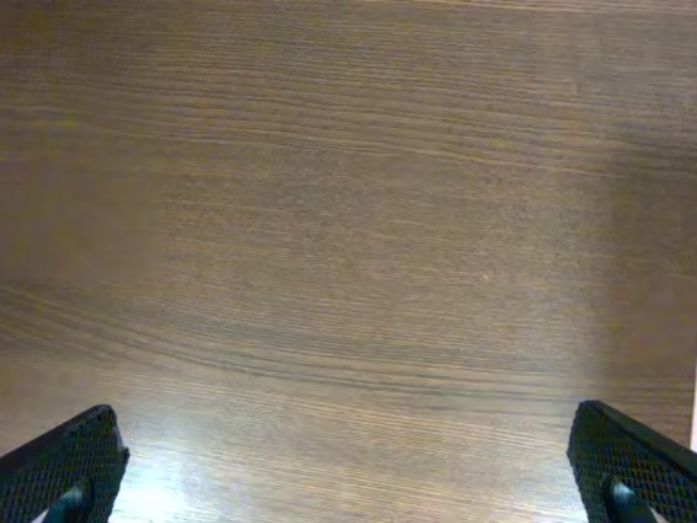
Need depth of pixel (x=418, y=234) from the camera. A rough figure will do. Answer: around 32 centimetres
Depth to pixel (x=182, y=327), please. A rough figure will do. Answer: around 35 centimetres
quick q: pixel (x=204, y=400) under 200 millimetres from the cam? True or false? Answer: false
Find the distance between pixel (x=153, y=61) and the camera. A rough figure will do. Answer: around 35 centimetres
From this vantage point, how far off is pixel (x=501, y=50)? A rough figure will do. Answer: around 31 centimetres
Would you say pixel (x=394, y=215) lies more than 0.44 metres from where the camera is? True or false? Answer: false
